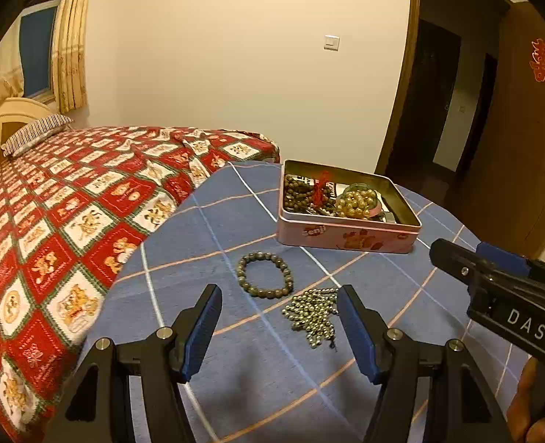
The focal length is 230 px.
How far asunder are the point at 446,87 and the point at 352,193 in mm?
3095

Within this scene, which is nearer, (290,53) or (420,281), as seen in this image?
(420,281)

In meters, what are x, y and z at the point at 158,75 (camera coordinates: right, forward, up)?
(-0.952, 1.415, 1.225)

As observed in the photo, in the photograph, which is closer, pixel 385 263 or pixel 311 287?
pixel 311 287

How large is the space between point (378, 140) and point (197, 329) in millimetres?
1502

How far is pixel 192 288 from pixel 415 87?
124.60 inches

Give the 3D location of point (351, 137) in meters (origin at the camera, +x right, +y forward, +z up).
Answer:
(0.508, 1.328, 0.544)

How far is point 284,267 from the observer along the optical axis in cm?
24.2

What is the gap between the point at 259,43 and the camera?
1133mm

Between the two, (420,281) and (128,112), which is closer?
(420,281)

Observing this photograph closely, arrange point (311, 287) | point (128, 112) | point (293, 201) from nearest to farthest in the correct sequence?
point (311, 287)
point (293, 201)
point (128, 112)

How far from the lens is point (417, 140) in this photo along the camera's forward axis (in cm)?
243.0

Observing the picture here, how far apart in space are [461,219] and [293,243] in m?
1.774

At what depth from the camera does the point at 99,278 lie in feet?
0.693

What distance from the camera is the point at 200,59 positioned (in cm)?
128.1

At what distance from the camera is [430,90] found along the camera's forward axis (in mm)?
1987

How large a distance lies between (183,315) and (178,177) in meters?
0.359

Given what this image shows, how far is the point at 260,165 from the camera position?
1.455 ft

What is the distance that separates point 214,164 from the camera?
1.469 ft

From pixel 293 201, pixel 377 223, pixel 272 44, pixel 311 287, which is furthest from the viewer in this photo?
pixel 272 44

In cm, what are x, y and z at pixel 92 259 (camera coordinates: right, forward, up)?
(-23.8, 22.5, -4.7)

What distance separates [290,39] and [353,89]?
1.688 feet

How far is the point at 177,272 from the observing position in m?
0.221
